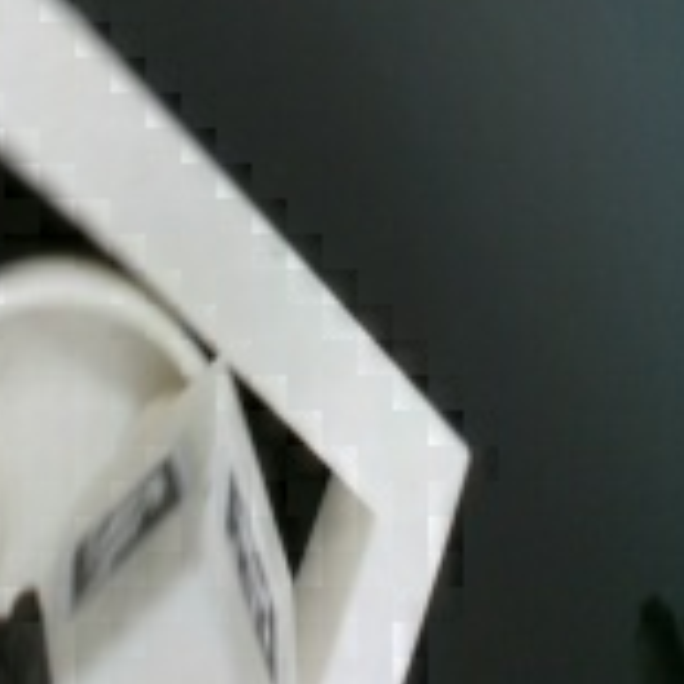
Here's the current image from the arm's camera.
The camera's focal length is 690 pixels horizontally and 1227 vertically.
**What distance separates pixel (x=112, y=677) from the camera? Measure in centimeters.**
10.4

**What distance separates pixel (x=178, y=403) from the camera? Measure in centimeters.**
14.9

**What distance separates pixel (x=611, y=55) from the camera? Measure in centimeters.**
22.5

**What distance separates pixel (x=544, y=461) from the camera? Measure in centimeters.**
22.6

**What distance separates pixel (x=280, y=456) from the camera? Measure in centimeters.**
19.1

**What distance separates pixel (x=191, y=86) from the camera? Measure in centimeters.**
17.6

